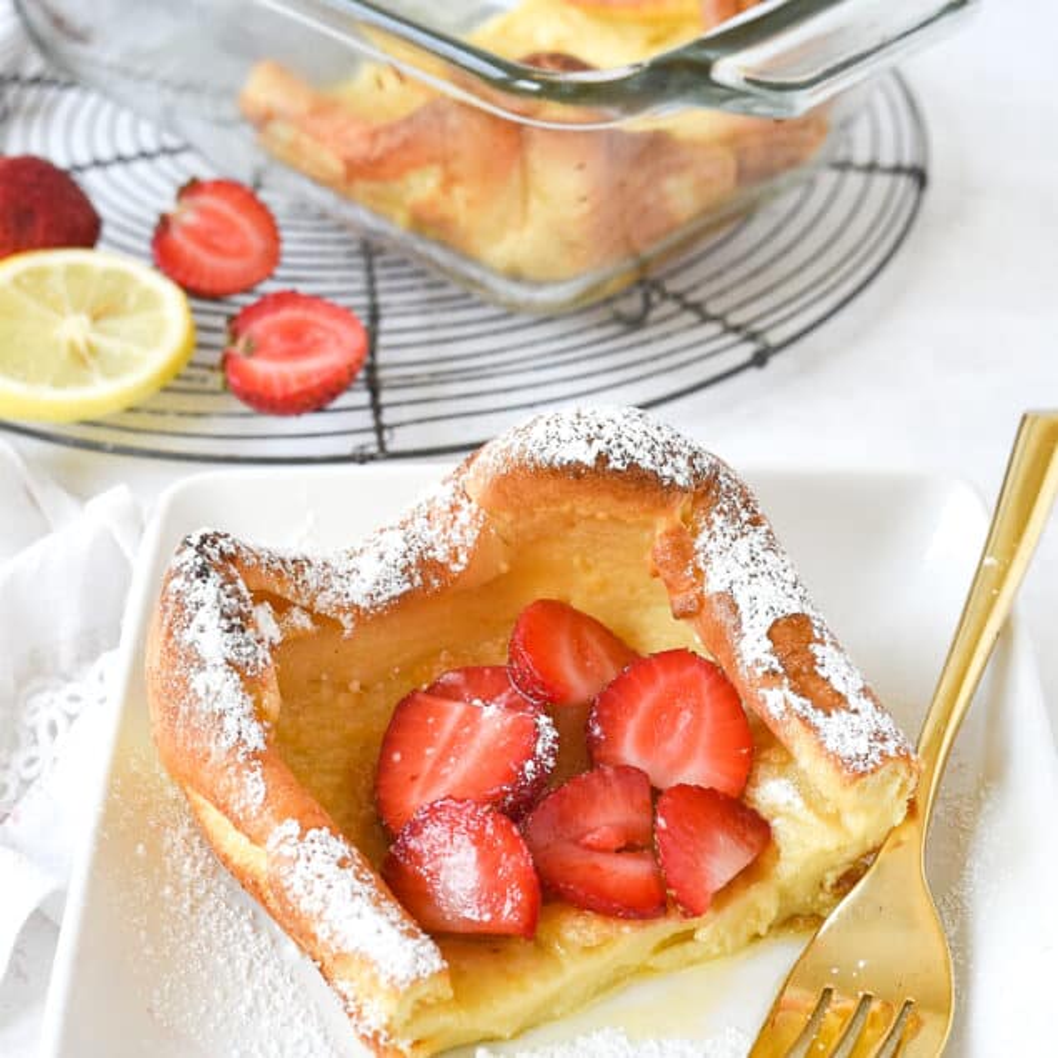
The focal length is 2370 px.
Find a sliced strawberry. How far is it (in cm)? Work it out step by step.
Position in the image: (460, 757)
Edge pixels: (379, 765), (555, 747)
Size in pixels = √((555 − 379)² + (765 − 747)²) = 177 px
Actual size ≈ 3.0 cm
Distance from the camera = focal length × actual size / size in pixels = 2370 × 3.0 / 177 = 40.2 cm
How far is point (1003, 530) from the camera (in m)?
0.442
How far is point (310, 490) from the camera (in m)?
0.463
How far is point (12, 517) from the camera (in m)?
0.502
